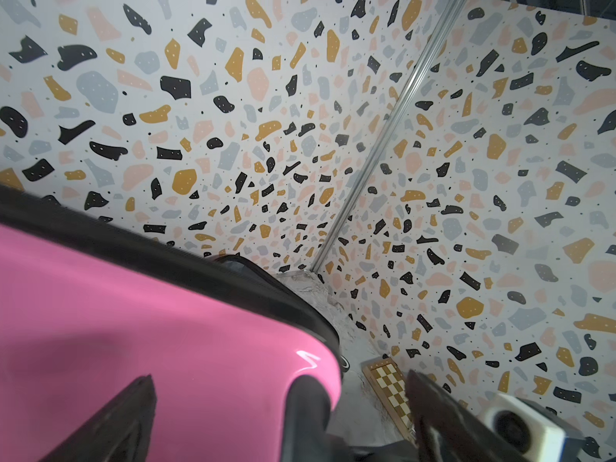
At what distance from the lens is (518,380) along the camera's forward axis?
2.282 ft

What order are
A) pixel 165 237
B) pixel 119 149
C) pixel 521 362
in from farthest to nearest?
pixel 521 362
pixel 165 237
pixel 119 149

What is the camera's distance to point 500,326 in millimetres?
720

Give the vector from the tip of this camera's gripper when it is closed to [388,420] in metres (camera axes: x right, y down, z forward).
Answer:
(0.222, 0.424, 0.614)

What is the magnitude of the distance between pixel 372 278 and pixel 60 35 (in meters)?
0.951

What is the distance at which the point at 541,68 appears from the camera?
65.8 centimetres

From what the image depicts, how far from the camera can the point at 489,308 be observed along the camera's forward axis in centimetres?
73.5

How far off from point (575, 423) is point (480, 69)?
816mm

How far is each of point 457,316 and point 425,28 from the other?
2.503 ft

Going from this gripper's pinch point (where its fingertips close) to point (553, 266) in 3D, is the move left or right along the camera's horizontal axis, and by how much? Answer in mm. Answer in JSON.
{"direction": "right", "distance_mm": 566}

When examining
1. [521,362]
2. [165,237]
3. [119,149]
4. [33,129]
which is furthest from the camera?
[521,362]

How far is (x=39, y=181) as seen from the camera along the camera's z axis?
1.315 ft

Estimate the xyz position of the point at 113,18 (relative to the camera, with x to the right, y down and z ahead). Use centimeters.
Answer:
(-29.0, -29.6, 36.7)

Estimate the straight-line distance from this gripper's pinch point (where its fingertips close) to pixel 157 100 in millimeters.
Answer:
529

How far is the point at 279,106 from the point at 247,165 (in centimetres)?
15.3

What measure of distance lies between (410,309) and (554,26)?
2.391 ft

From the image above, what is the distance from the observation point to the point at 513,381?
0.703 m

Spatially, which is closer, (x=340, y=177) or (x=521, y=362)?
(x=521, y=362)

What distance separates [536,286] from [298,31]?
0.772 meters

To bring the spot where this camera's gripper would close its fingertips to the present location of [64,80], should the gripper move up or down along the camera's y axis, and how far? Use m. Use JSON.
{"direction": "up", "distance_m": 0.268}

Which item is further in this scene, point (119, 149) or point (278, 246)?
point (278, 246)

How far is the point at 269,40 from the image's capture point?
0.530 meters

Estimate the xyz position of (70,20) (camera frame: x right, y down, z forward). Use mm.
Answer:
(-333, -277, 339)

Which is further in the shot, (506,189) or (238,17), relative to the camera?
(506,189)

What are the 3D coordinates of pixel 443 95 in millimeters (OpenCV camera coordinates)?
(377, -358, 792)

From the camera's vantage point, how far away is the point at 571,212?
0.632m

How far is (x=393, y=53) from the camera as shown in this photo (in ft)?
2.467
